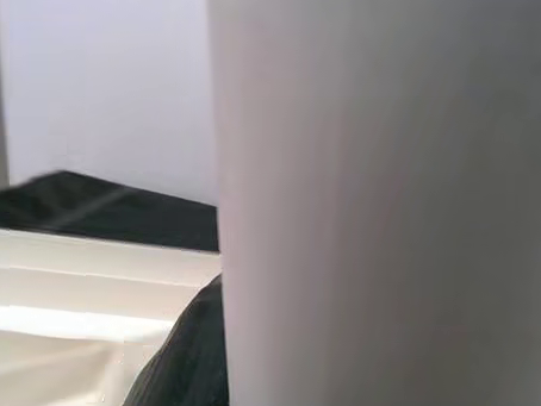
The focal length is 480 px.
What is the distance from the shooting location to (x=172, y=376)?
2.47 inches

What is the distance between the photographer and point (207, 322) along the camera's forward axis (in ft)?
0.233

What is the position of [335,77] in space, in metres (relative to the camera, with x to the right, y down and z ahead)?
(0.006, -0.012, 0.045)

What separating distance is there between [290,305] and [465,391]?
2.1 centimetres

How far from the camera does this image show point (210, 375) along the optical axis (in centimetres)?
6.3

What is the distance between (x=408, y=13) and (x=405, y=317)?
0.029 meters

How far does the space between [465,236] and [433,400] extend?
0.066 feet

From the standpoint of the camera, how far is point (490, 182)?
0.139ft

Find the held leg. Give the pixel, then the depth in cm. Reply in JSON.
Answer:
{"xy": [435, 231], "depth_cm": 4.5}

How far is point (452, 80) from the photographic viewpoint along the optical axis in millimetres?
41

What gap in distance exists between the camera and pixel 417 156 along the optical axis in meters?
0.043

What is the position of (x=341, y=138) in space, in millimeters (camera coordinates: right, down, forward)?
(7, -6, 46)

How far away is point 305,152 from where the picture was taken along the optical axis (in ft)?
0.160

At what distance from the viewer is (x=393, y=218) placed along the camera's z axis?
0.046 metres
